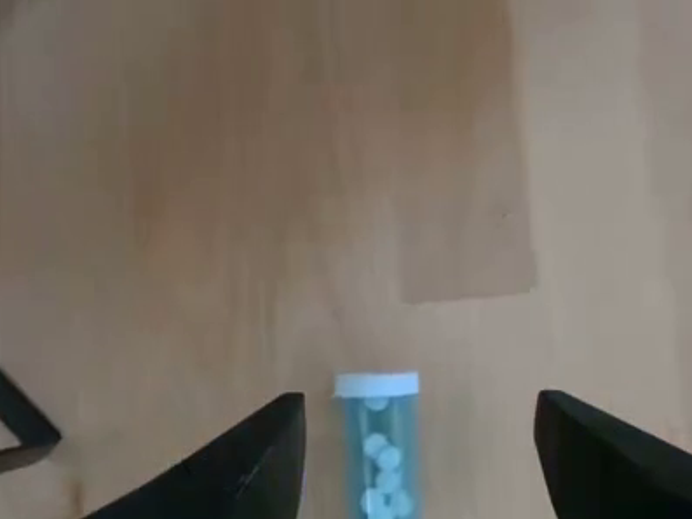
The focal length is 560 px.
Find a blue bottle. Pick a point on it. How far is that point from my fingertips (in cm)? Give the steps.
Where the fingertips would meet: pixel (418, 412), depth ≈ 10.9 cm
Blue bottle: pixel (380, 394), depth ≈ 17.2 cm
Forward = object depth - fingertip depth = 17.2 - 10.9 = 6.3 cm
Right of the fingertips ≈ -0.6 cm
Down from the fingertips ≈ 0.5 cm
Straight-line distance = √(forward² + right² + down²) = √(6.3² + (-0.6)² + 0.5²) = 6.3 cm
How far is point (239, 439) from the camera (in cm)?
8.2
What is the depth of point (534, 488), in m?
0.185
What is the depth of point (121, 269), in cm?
19.3
